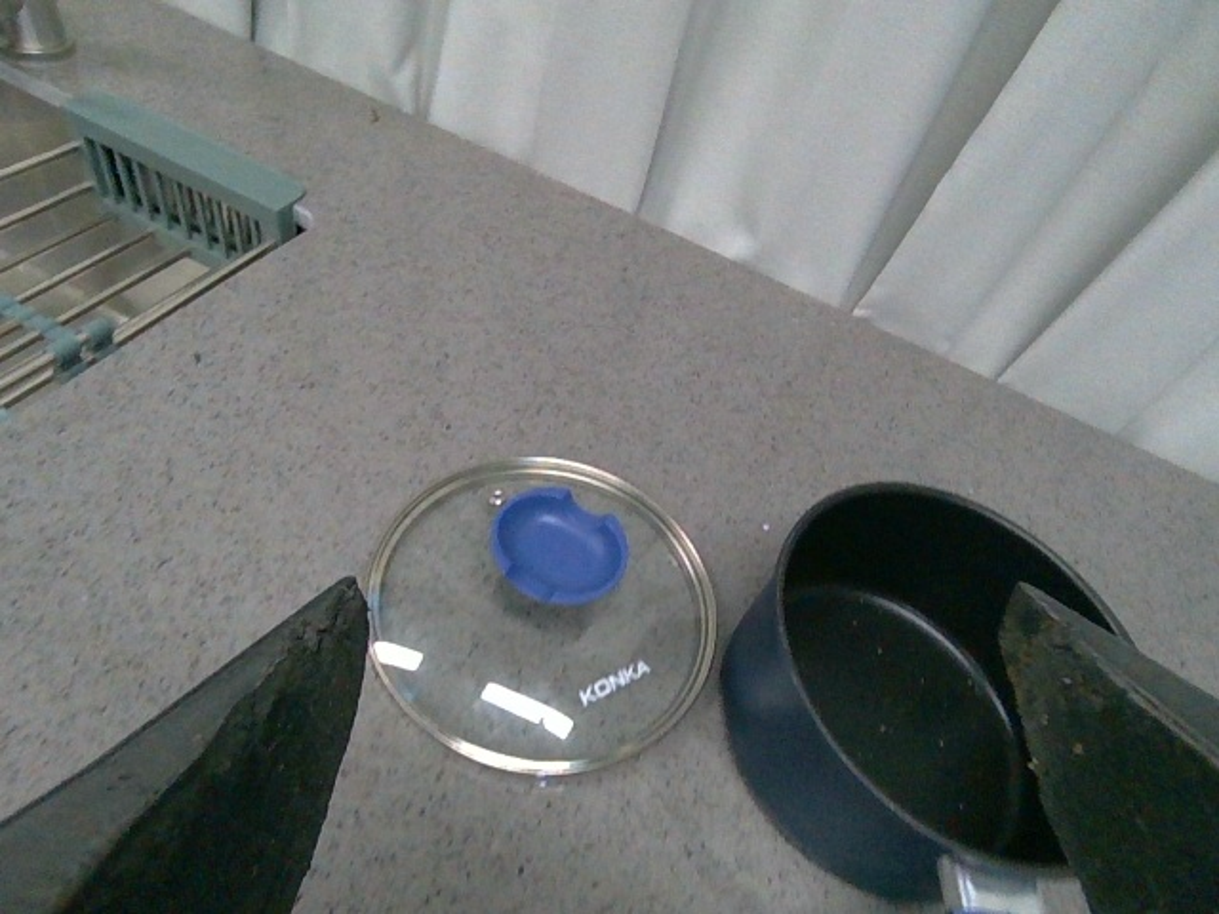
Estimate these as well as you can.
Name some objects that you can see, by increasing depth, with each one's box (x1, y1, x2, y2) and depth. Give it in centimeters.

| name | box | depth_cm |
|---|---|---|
| glass pot lid | [366, 457, 716, 775] | 36.5 |
| dark blue pot | [722, 484, 1124, 901] | 37.2 |
| white curtain | [171, 0, 1219, 480] | 49.6 |
| metal sink | [0, 80, 274, 409] | 53.7 |
| dish drying rack | [0, 93, 305, 417] | 59.4 |

